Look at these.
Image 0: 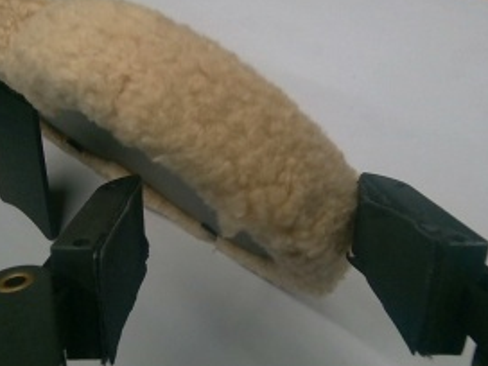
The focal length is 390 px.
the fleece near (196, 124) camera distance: 83 millimetres
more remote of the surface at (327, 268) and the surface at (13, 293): The surface at (327, 268)
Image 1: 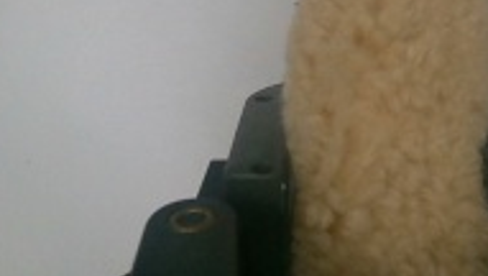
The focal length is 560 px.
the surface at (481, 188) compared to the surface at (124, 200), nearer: The surface at (481, 188)
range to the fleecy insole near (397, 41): 82 millimetres
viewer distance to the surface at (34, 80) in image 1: 249 millimetres
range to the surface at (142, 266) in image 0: 87 millimetres
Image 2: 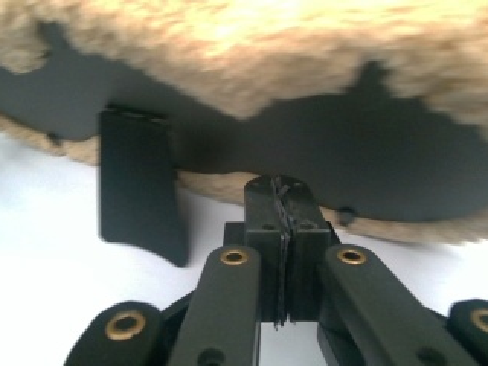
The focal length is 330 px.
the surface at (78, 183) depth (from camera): 202 millimetres
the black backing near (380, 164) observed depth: 105 millimetres
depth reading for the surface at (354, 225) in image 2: 168 millimetres
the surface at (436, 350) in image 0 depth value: 75 millimetres
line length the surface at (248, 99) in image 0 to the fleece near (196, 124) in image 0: 13 millimetres
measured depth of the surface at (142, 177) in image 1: 229 millimetres
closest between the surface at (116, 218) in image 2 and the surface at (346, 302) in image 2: The surface at (346, 302) in image 2
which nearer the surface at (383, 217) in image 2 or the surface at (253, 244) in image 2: The surface at (253, 244) in image 2
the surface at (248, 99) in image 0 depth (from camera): 86 millimetres
